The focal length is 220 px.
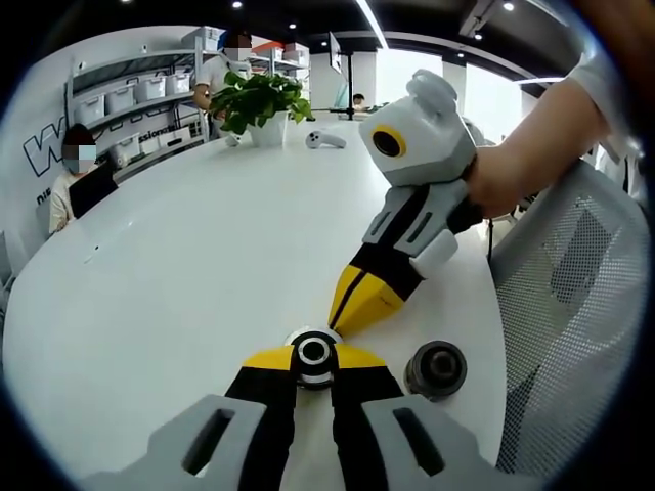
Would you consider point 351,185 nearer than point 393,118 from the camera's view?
No

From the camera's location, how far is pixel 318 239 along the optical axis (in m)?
0.244

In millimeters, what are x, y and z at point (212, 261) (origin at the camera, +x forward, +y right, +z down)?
(215, -121, 14)

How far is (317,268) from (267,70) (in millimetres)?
3870

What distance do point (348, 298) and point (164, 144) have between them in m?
2.556

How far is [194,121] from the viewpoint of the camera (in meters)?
2.032

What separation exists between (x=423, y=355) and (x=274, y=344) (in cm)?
10.3

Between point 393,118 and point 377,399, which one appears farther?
point 393,118

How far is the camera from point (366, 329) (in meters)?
0.154

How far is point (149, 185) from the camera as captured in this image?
0.480 meters

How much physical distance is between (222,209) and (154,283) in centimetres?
16.5

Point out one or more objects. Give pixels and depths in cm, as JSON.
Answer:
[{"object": "small metal wheel", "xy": [314, 349], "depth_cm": 12.2}]

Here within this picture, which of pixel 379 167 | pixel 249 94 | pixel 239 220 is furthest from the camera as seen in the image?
pixel 249 94

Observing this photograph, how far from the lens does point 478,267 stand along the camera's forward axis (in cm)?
20.4

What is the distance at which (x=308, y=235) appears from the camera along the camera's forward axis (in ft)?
0.826

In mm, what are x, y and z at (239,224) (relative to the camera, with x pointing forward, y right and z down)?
(274, -111, -32)

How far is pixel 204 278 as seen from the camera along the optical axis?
19.5 centimetres

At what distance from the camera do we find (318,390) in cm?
11.7
